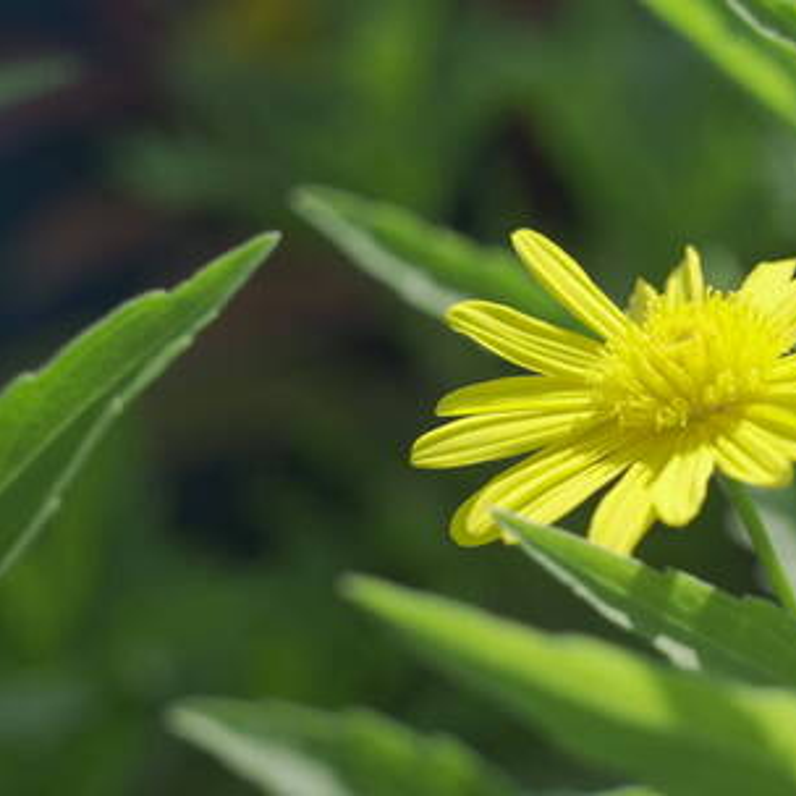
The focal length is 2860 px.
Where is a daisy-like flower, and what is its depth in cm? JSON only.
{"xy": [663, 388], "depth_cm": 24.2}
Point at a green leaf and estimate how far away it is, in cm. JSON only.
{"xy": [773, 650], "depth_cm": 21.4}
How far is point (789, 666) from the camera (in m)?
0.215
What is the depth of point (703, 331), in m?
0.250
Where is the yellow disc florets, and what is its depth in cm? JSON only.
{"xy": [687, 362], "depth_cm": 24.3}
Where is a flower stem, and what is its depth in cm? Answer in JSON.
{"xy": [763, 545], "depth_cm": 22.7}
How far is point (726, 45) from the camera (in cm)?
26.9
